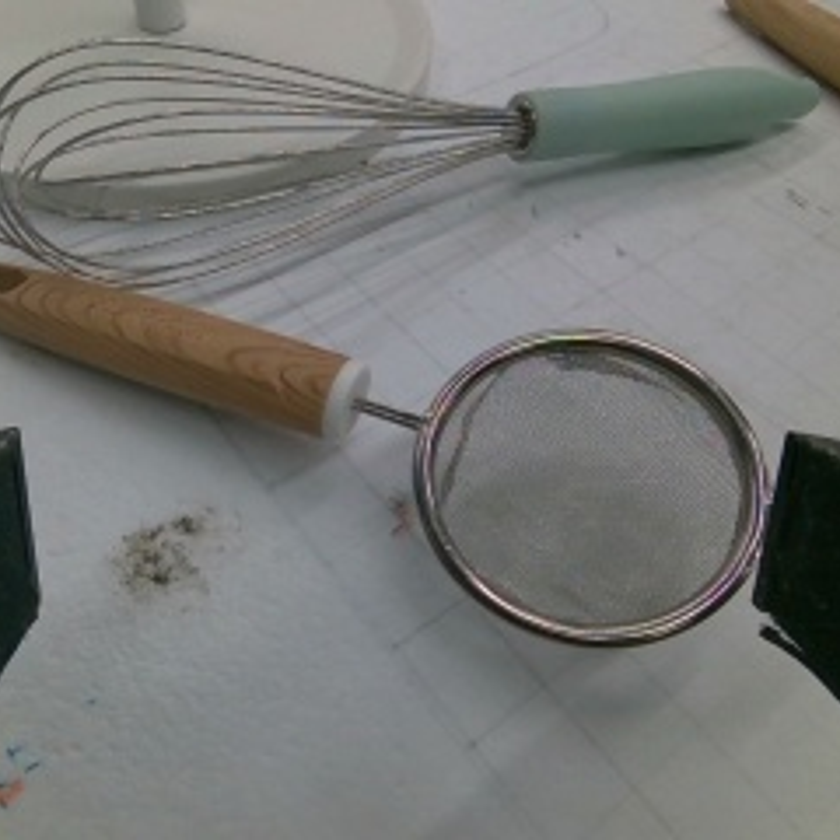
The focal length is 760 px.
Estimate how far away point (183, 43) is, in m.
0.283
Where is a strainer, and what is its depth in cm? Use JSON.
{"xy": [589, 474], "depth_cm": 18.4}
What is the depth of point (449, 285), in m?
0.224
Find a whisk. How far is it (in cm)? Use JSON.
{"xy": [197, 155], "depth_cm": 24.3}
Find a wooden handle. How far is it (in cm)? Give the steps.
Position in the image: (211, 358)
Edge pixels: (137, 379), (160, 302)
Apparent span = √((160 - 137)² + (379 - 302)²) = 80 px
True span ≈ 2.0 cm
Distance = focal length · true span / apparent span = 760 · 2.0 / 80 = 19.0 cm
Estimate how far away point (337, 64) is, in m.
0.278
